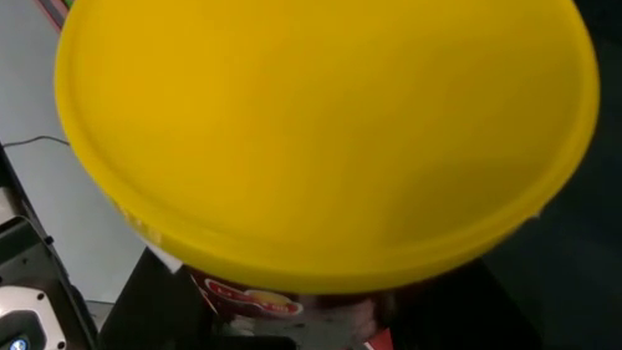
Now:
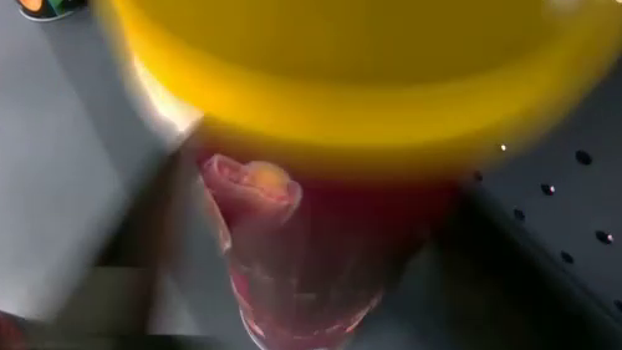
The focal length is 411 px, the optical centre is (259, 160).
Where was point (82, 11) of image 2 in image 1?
out of view
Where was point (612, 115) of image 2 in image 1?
out of view
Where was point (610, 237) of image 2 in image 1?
out of view
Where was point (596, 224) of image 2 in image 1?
out of view
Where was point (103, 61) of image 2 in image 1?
out of view
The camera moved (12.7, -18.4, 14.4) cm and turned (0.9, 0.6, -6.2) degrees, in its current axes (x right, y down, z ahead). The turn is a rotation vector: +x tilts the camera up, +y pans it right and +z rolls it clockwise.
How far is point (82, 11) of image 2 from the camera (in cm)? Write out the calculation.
In image 1: out of view, so can't triangulate
Depth by eye: about 37.0 cm
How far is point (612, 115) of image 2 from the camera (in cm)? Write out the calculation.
In image 1: out of view, so can't triangulate
Depth by eye: about 12.6 cm
